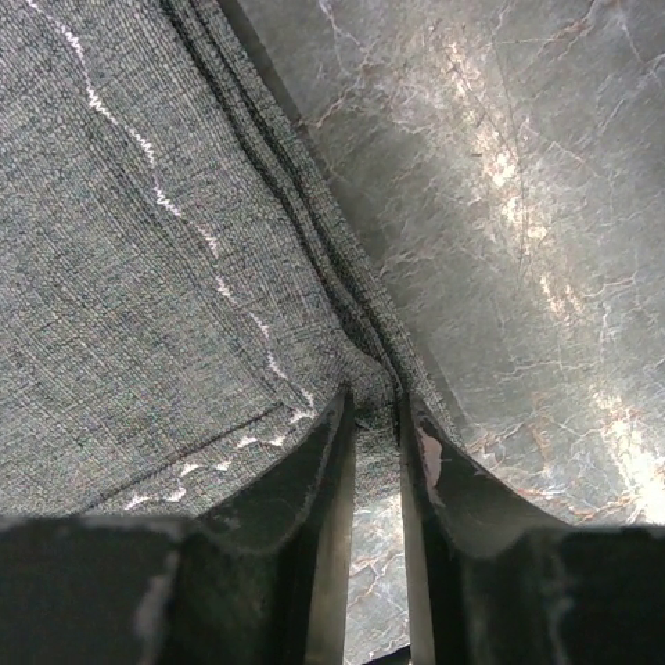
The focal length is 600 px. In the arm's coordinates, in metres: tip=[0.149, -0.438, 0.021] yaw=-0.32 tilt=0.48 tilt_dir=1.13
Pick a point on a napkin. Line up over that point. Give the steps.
Napkin: at (36, 250)
Going straight down, the gripper lands at: (374, 390)
Error right in the picture ~ -0.076 m
Error up in the picture ~ 0.041 m
Picture right, in the arm's axes = (cos(yaw), sin(yaw)) = (cos(-0.32), sin(-0.32)) = (0.949, -0.315)
Picture up, in the arm's axes = (-sin(yaw), cos(yaw)) = (0.315, 0.949)
Move = error right * picture right + error up * picture up = -0.076 * (0.949, -0.315) + 0.041 * (0.315, 0.949) = (-0.059, 0.063) m
New position = tip + move = (0.149, -0.438) + (-0.059, 0.063) = (0.090, -0.375) m
Distance to move = sqrt((-0.059)**2 + 0.063**2) = 0.086 m
Lined up before moving (within 0.02 m)? 0.086 >= 0.02, so no
